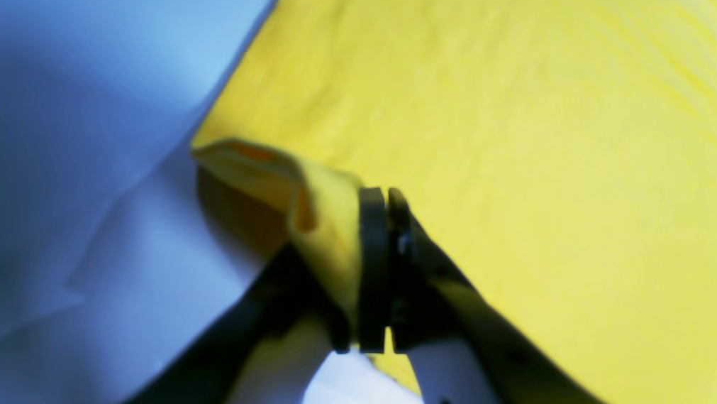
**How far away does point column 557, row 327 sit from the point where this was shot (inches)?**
About 9.2 inches

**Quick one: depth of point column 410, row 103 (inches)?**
About 8.7 inches

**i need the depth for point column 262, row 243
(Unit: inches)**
About 7.1 inches

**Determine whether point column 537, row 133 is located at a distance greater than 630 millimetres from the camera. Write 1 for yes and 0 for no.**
0

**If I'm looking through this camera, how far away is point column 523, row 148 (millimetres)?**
About 246 millimetres

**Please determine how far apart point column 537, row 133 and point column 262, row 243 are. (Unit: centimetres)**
About 18.9 centimetres

